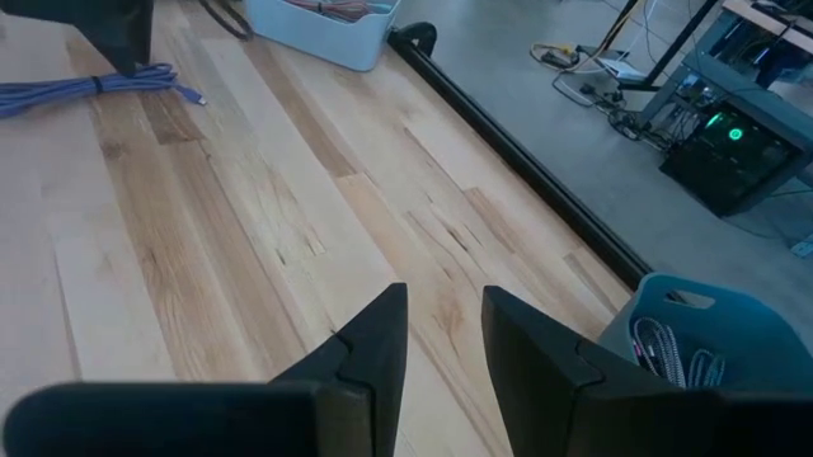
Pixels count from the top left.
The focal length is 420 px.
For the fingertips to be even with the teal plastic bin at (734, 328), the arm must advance 213 mm.
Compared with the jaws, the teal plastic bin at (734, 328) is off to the right.
